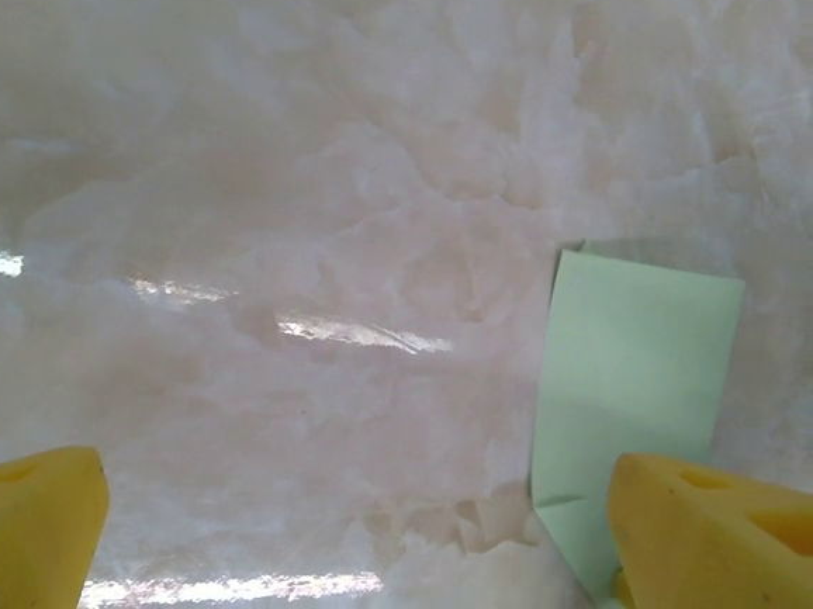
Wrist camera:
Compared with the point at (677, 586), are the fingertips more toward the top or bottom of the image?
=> The fingertips are closer to the top edge than the point at (677, 586).
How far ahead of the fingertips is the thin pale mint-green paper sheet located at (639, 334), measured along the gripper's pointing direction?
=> I'd say 13.0 centimetres.
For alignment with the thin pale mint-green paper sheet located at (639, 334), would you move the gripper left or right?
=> Right, I think.
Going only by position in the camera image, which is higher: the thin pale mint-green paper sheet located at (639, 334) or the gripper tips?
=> In the camera image, the thin pale mint-green paper sheet located at (639, 334) appears higher than the gripper tips.
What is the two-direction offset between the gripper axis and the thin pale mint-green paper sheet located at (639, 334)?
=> Move 11.9 centimetres right and 5.2 centimetres down.
